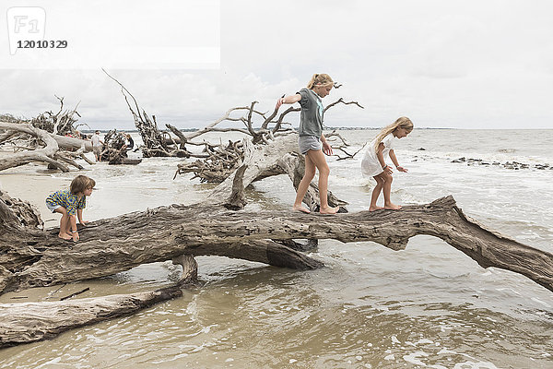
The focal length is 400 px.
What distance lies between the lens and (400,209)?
423 cm

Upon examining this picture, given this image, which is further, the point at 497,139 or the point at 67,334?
the point at 497,139

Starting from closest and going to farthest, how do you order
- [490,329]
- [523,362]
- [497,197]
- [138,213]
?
[523,362] < [490,329] < [138,213] < [497,197]

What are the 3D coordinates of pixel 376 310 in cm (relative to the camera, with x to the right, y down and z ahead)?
(97, 122, 390)

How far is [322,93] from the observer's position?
169 inches

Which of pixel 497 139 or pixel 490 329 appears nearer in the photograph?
pixel 490 329

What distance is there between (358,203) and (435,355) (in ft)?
21.5

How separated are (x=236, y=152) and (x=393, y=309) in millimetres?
9959

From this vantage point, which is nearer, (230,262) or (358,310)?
(358,310)

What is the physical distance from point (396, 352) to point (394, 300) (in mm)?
1074

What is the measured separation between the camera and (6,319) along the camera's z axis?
313 cm

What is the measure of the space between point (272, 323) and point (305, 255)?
2127mm

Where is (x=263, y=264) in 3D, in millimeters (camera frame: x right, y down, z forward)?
(-177, 1056, 5344)

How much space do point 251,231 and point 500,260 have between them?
2.46 m

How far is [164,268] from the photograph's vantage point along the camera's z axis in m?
5.13

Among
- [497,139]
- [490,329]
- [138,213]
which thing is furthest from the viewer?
[497,139]

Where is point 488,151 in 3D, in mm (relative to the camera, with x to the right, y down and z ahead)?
(15078, -2332, 28750)

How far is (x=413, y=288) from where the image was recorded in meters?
4.50

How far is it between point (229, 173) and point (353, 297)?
9.30 meters

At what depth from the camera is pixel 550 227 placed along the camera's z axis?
23.2 feet

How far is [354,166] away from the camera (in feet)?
66.7

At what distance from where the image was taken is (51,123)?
24781 mm

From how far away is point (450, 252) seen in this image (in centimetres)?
577
